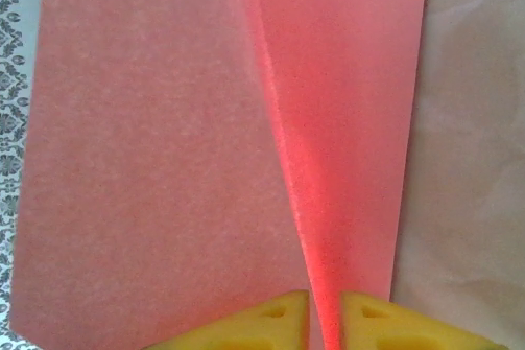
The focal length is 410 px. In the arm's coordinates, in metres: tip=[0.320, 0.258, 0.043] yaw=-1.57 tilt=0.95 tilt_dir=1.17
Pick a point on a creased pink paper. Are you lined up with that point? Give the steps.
Creased pink paper: at (198, 163)
Where the gripper would land if lowered straight down: (416, 274)
Gap right in the picture ≈ -0.021 m
Gap up in the picture ≈ 0.034 m
Picture right, in the arm's axes = (cos(yaw), sin(yaw)) = (cos(-1.57), sin(-1.57)) = (0.001, -1.000)
Picture up, in the arm's axes = (-sin(yaw), cos(yaw)) = (1.000, 0.001)
Move = gap right × picture right + gap up × picture up = -0.021 × (0.001, -1.000) + 0.034 × (1.000, 0.001) = (0.034, 0.021) m
New position = tip + move = (0.320, 0.258) + (0.034, 0.021) = (0.354, 0.279) m
Length of the move = √(0.034² + 0.021²) = 0.040 m
Lined up (within 0.02 m)? 0.040 ≥ 0.02, so no
